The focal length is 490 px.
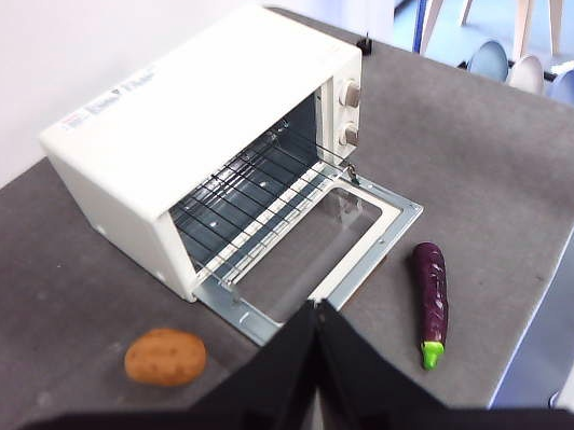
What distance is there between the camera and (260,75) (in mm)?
613

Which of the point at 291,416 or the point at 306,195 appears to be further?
the point at 306,195

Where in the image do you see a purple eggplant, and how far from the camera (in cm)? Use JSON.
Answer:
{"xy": [429, 301], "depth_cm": 59.6}

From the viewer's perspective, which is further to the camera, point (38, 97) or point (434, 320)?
point (38, 97)

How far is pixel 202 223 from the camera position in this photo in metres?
0.68

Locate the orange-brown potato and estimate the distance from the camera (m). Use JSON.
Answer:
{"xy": [165, 358], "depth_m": 0.561}

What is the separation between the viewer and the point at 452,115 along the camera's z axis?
0.84 m

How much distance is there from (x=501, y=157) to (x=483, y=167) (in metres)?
0.04

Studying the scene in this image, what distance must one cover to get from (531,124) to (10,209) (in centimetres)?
86.0

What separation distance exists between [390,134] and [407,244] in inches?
9.04

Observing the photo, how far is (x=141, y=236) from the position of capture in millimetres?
564

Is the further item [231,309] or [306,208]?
[306,208]

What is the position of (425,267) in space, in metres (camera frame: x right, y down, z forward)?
(0.179, 0.068, 0.624)

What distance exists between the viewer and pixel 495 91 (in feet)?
2.88

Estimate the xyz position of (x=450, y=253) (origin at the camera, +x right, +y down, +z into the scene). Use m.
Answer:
(0.229, 0.054, 0.674)

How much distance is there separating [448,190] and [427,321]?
24.5 cm

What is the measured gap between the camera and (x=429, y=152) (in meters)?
0.80

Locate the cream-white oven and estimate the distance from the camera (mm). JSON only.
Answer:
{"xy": [195, 129], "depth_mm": 560}

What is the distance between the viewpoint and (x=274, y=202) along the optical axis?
0.69 metres

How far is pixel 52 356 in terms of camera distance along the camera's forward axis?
0.63 m
